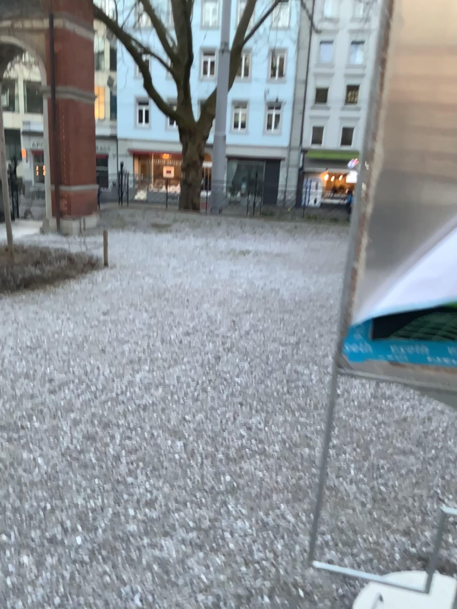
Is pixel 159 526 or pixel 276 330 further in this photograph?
pixel 276 330

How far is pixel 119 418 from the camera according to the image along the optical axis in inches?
121

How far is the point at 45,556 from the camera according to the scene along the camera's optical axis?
1.97m

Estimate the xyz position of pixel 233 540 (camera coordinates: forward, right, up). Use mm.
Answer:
(2119, 24, -1027)

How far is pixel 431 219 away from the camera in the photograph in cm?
132

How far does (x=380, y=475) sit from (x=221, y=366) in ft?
5.41

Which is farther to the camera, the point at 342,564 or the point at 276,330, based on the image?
the point at 276,330

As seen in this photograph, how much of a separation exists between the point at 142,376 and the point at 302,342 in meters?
1.59

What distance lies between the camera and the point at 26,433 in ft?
9.43

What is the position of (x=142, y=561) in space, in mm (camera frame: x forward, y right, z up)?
(1970, -334, -1039)

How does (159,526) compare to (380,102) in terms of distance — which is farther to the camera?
(159,526)

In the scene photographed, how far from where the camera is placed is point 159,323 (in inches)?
196

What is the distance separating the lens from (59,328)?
15.6ft

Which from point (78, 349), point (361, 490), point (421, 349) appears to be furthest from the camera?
point (78, 349)

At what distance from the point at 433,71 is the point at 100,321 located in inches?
167

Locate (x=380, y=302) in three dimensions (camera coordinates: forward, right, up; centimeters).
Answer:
(134, 41, -1)

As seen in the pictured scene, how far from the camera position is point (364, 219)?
139cm

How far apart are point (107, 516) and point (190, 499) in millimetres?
388

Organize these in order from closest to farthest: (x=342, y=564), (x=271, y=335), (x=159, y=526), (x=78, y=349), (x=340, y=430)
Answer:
(x=342, y=564) → (x=159, y=526) → (x=340, y=430) → (x=78, y=349) → (x=271, y=335)

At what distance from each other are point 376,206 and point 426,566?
1.55 metres

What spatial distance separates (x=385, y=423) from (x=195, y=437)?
122cm

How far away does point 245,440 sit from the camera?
2.92 meters

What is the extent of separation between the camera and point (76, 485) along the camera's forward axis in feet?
7.93
